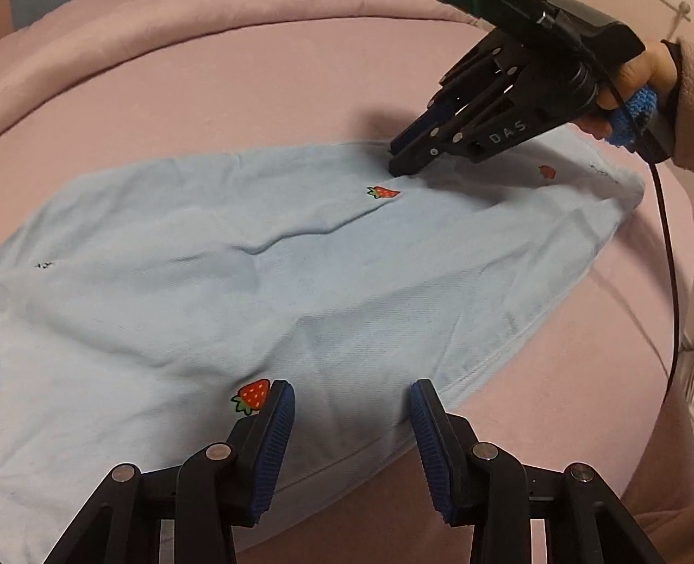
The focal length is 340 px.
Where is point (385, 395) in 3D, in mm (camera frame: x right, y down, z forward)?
(15, 46, 132)

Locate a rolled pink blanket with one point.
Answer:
(195, 12)

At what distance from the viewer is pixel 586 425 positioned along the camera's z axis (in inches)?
5.41

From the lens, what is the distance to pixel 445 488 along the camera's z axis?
0.224 feet

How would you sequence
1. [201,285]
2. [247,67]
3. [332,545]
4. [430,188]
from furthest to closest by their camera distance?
[247,67]
[430,188]
[201,285]
[332,545]

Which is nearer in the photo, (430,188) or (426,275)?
(426,275)

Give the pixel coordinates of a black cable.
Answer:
(670,256)

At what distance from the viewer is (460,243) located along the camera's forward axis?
183 millimetres

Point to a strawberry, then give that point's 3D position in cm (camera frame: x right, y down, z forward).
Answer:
(252, 395), at (-3.7, 4.4, 12.5)

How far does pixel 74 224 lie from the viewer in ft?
0.499

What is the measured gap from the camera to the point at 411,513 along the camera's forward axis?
0.366 feet

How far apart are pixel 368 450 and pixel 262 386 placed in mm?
48

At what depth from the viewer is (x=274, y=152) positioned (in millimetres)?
211

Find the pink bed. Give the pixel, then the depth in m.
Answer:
[250,71], 0.302 m

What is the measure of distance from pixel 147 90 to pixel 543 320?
41.1 cm

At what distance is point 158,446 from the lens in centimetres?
10.8

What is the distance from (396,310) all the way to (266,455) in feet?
0.301

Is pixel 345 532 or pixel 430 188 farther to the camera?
pixel 430 188

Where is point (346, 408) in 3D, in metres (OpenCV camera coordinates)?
(0.000, 0.050, 0.127)

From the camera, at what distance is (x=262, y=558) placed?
0.094 meters

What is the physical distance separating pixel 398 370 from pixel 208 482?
0.093m
